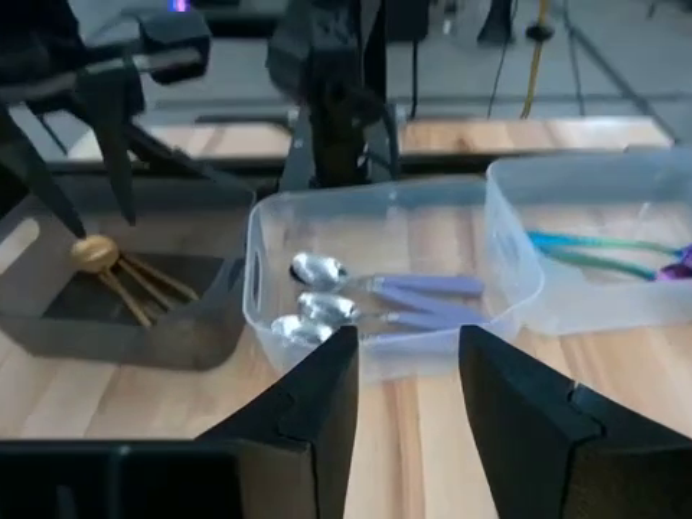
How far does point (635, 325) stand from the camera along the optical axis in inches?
13.97

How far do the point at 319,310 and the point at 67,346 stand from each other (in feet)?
0.60

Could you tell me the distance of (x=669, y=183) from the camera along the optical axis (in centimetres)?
43.1

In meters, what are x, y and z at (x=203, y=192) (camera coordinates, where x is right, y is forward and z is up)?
(-0.137, 0.460, 0.065)

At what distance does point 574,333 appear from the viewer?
358 millimetres

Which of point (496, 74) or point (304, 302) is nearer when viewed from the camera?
point (304, 302)

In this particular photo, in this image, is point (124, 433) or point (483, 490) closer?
point (483, 490)

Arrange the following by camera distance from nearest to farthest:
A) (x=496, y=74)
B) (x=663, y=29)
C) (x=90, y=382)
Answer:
(x=90, y=382) < (x=496, y=74) < (x=663, y=29)

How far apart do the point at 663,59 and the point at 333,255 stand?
10.472 feet

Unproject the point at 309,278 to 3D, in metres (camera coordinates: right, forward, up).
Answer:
(-0.031, 0.400, -0.017)

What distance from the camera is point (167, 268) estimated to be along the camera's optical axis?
0.43 m

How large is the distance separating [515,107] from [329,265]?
2306 millimetres

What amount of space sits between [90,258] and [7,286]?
0.07 meters

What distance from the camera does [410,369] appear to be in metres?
0.34

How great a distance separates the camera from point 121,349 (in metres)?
0.34

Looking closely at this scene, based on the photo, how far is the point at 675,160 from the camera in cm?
41.2

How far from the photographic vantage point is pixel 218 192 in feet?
1.51

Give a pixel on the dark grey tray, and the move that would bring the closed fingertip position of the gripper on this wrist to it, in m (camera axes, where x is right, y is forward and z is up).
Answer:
(85, 330), offset (-0.193, 0.216, -0.030)
